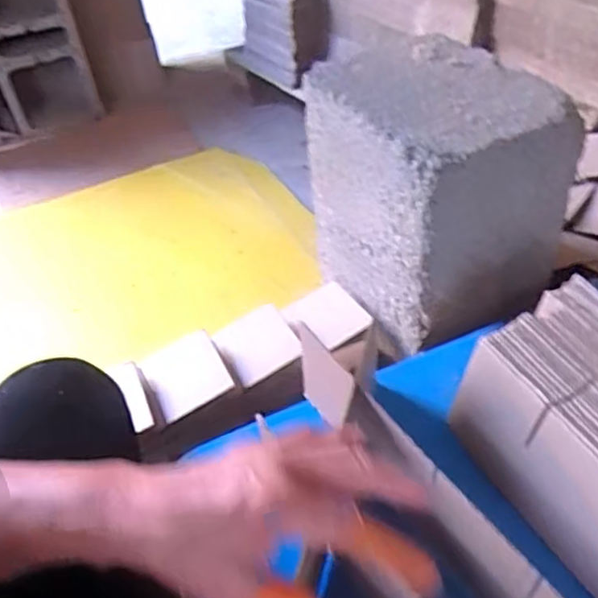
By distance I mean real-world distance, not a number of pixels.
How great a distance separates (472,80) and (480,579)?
1.528 ft

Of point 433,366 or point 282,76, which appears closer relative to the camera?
point 433,366

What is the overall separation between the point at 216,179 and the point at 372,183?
849 millimetres

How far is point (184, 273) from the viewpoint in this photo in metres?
1.224

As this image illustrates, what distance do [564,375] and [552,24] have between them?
2.334 feet

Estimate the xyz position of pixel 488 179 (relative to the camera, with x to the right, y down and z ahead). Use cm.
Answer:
(16.7, -10.5, 56.4)

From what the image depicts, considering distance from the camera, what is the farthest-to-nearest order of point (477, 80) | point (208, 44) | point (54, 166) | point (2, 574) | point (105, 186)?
point (208, 44) > point (54, 166) > point (105, 186) > point (477, 80) > point (2, 574)

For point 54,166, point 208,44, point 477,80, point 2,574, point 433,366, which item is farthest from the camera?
point 208,44

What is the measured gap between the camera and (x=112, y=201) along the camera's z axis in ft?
4.695

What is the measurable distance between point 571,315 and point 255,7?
1.206m

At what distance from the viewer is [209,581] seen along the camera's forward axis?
0.285 m

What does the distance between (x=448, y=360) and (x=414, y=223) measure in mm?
132

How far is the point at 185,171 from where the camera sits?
147.5 centimetres

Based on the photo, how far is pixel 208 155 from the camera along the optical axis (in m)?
1.495

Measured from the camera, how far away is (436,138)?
570 mm

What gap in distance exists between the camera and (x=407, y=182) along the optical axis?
576mm

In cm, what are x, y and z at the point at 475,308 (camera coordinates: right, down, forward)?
(19.5, 1.1, 69.1)

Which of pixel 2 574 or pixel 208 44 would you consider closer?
pixel 2 574

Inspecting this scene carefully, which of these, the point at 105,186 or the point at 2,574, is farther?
the point at 105,186

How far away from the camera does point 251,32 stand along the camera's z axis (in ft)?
5.124

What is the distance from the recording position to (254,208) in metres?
1.337

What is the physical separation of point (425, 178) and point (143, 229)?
2.978ft

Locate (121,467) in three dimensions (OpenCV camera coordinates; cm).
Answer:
(-9.4, 8.9, 33.2)
